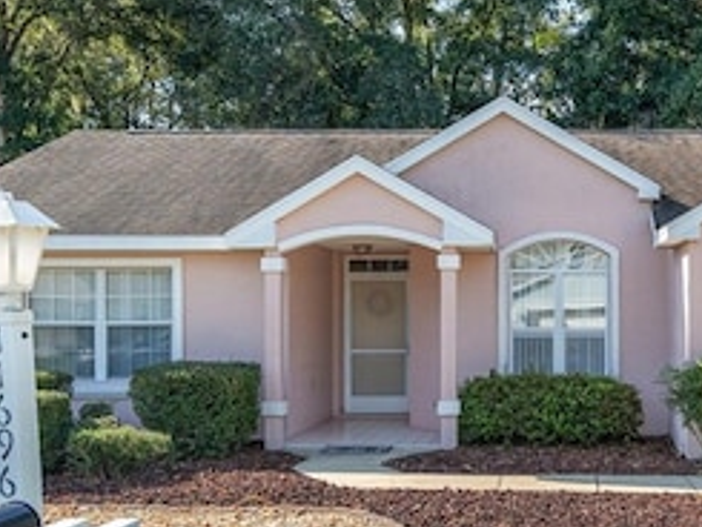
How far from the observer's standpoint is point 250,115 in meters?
27.3

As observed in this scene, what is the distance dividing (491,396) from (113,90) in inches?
909

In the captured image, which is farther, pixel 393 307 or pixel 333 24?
pixel 333 24

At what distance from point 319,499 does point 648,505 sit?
2989 millimetres

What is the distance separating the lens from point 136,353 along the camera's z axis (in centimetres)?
1405

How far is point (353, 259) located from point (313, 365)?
1837 mm

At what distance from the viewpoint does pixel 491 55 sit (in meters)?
27.3

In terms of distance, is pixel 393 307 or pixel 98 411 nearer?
pixel 98 411

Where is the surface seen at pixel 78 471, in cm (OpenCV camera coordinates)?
(-269, 214, 1060)

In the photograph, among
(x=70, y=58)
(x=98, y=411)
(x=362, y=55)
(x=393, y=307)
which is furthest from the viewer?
(x=70, y=58)

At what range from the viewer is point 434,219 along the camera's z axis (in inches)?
489

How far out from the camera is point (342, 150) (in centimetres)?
1678

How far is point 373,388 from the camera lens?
49.9ft

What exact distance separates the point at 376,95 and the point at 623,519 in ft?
63.9

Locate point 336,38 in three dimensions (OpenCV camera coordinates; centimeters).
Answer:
(-25, -602, 2716)

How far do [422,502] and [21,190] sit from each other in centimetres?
917

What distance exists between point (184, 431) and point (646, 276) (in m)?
6.18

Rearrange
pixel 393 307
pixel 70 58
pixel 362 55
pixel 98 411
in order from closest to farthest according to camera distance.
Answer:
1. pixel 98 411
2. pixel 393 307
3. pixel 362 55
4. pixel 70 58

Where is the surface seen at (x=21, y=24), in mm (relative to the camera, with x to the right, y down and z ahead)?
(-8963, -6674, 30443)

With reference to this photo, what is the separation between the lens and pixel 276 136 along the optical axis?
17617 mm

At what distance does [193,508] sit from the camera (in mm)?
8929

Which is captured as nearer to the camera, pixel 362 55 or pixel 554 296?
pixel 554 296

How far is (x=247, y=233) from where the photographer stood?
513 inches
